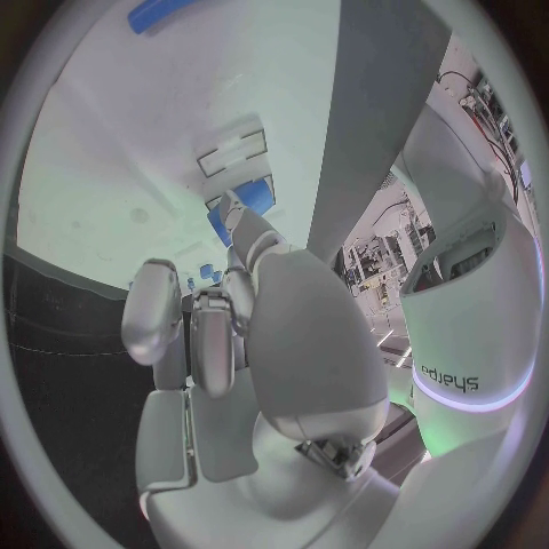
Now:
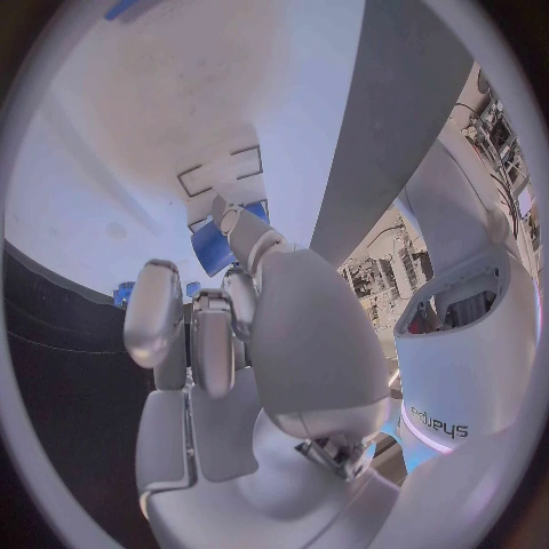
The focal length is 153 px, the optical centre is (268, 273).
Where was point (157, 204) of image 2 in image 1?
[176, 188]
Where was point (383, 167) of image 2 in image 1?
[375, 138]
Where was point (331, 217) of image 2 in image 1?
[330, 190]
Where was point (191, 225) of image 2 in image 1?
[208, 203]
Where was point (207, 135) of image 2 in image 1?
[220, 125]
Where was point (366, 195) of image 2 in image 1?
[362, 165]
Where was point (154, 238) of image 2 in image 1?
[173, 221]
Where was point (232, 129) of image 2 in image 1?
[240, 118]
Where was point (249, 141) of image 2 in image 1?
[255, 126]
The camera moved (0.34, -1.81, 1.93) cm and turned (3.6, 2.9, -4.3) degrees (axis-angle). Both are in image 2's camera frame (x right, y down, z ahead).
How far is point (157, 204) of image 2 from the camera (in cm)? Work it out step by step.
In image 1: (176, 188)
Lens distortion: too large to triangulate
Estimated depth ≈ 10.3 cm
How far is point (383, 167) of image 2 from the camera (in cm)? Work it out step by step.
In image 1: (375, 138)
Lens distortion: too large to triangulate
Estimated depth ≈ 12.8 cm
